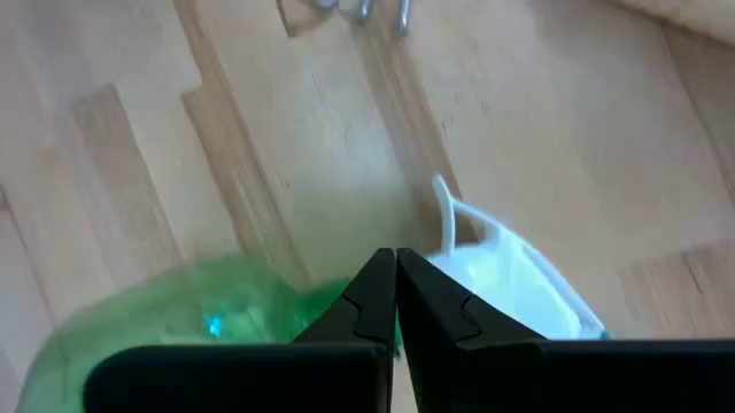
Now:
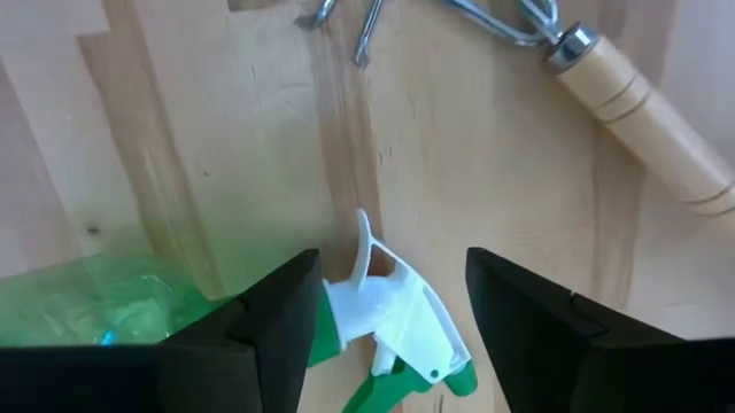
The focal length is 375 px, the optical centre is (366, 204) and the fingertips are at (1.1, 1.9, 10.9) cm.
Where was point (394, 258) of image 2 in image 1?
[481, 219]
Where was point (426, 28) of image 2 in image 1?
out of view
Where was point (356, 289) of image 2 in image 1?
[446, 256]
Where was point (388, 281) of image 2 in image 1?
[482, 247]
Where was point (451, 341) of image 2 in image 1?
[574, 307]
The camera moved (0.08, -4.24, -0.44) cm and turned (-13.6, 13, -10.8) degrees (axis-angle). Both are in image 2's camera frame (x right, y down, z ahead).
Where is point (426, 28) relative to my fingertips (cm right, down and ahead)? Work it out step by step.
In image 1: out of view, so can't triangulate
Estimated depth ~ 12.6 cm
Right of the camera = (x - centre x) * depth / focal length = (426 - 366) * 12.6 / 375 = 2.0 cm
Down from the camera = (y - centre y) * depth / focal length = (28 - 204) * 12.6 / 375 = -5.9 cm
From the fingertips = (right, down, depth) - fingertips = (2.0, -5.9, 12.6) - (1.1, 1.9, 10.9) = (0.9, -7.8, 1.7) cm
If I closed now, would that point be between the fingertips? no
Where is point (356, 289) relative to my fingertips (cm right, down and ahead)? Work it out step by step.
In image 1: (446, 256)
Lens distortion: small
With the camera's turn undone = (446, 256) rotated by (13.6, -13, 10.8) degrees = (357, 172)
Disparity in y = 172 - 289 = -117 px
Pixels from centre = 172 - 204 = -32 px
Depth = (focal length * move down - pixels from centre * move ahead) / disparity = (375 * (-4.24) - (-32) * (-0.44)) / (-117) = (-1590 - 14.08) / (-117) = -1604.08 / (-117) = 13.7 cm
Right of the camera = (x - centre x) * depth / focal length = (356 - 366) * 13.7 / 375 = -0.4 cm
Down from the camera = (y - centre y) * depth / focal length = (289 - 204) * 13.7 / 375 = 3.1 cm
From the fingertips = (right, down, depth) - fingertips = (-0.4, 3.1, 13.7) - (1.1, 1.9, 10.9) = (-1.5, 1.2, 2.8) cm
If I closed now, would that point be between the fingertips? no
